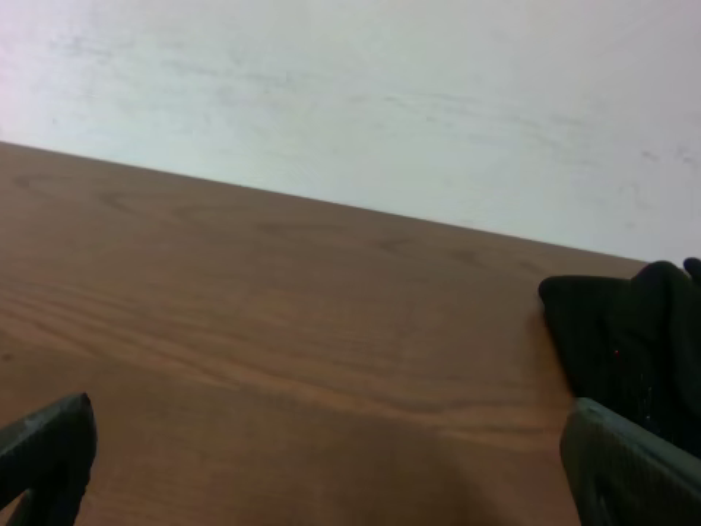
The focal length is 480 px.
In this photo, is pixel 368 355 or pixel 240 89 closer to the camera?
pixel 368 355

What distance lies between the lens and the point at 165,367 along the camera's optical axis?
0.330 meters

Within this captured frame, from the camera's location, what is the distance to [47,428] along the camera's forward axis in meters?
0.077

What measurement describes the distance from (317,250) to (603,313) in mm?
273

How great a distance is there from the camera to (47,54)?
1.886 feet

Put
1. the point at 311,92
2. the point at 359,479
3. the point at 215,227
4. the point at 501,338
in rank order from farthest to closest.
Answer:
the point at 311,92 > the point at 215,227 > the point at 501,338 > the point at 359,479

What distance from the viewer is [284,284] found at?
446mm

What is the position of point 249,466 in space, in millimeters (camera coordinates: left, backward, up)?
(59, -275, -119)

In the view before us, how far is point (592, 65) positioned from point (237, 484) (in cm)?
53.0

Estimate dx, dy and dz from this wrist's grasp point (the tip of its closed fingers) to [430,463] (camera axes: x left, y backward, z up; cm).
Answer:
(-5.4, -20.3, -9.1)

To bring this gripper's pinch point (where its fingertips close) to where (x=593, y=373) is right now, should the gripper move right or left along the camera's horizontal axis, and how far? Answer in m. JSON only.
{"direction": "right", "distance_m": 0.181}

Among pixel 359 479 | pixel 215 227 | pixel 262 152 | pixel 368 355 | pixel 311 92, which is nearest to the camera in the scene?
pixel 359 479

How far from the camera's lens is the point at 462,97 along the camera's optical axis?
54.6 centimetres

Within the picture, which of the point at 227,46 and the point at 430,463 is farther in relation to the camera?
the point at 227,46

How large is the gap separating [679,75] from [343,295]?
427mm

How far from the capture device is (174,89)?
0.578 m

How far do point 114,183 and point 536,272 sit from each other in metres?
0.516

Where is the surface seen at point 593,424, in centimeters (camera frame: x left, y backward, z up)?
(-4.4, -8.7, -2.9)

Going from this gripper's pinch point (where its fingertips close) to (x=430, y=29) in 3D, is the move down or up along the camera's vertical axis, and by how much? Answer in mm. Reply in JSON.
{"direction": "up", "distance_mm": 288}

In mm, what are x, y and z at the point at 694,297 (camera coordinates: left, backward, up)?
(-242, -343, -24)

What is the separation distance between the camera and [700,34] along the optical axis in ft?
1.615

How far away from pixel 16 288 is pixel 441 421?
13.89 inches

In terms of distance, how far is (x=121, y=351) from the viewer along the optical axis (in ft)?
1.105

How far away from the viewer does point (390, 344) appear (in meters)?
0.393

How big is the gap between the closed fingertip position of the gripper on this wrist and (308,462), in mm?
209

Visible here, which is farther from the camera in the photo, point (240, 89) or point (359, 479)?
point (240, 89)

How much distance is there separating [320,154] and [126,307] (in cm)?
31.4
